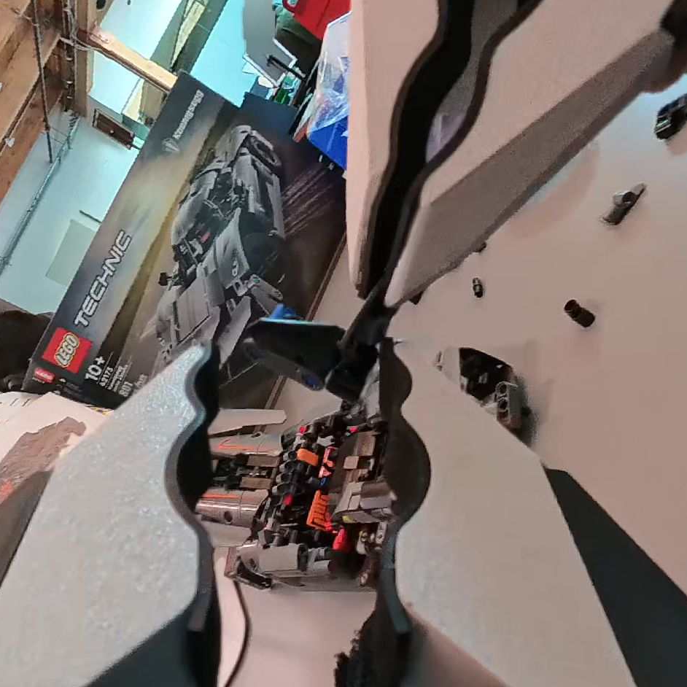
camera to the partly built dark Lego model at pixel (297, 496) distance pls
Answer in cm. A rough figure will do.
38
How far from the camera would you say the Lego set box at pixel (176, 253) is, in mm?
695
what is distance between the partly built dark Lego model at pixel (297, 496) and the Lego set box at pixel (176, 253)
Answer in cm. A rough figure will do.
41
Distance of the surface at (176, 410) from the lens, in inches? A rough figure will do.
4
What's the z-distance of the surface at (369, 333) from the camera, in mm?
136
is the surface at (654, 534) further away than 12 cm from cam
Yes
